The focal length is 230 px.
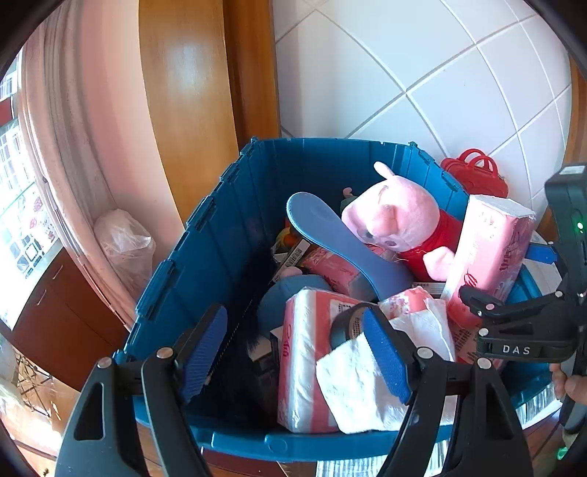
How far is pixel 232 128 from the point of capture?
0.543m

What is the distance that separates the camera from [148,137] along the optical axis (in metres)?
0.673

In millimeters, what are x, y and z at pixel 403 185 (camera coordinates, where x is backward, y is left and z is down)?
(-211, -113, -64)

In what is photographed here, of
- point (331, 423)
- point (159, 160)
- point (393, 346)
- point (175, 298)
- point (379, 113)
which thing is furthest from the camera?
point (159, 160)

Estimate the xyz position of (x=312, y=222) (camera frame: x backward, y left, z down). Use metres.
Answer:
(-0.213, -0.017, -0.024)

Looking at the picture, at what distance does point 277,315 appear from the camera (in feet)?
0.846

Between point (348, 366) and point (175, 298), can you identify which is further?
point (175, 298)

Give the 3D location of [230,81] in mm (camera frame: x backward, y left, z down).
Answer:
(-455, 167, -433)

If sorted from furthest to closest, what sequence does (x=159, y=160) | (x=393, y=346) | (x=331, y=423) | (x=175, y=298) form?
1. (x=159, y=160)
2. (x=175, y=298)
3. (x=331, y=423)
4. (x=393, y=346)

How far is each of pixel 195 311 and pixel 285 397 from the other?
0.130 metres

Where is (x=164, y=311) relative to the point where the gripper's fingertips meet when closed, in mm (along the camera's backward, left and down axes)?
(-36, 112, 21)

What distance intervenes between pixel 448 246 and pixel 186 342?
262 mm

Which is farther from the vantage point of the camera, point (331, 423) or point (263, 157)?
point (263, 157)

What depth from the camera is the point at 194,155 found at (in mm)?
595

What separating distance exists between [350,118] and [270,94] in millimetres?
277

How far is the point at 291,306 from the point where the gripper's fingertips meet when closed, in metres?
0.055

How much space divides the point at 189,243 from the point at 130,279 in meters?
1.041

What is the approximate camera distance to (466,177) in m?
0.554

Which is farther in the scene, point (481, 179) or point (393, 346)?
point (481, 179)

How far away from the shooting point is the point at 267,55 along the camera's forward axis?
0.434 m

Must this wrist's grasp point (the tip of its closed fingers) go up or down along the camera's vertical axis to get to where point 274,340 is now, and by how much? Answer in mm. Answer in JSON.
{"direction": "down", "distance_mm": 66}

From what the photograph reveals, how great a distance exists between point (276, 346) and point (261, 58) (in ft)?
2.135

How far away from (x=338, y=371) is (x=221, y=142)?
62.6 cm

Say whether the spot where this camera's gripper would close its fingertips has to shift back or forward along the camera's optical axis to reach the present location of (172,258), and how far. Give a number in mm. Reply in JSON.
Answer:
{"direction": "forward", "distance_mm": 62}

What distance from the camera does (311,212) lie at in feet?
0.717

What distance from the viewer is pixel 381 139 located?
67.5cm

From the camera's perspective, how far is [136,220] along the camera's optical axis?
0.946 m
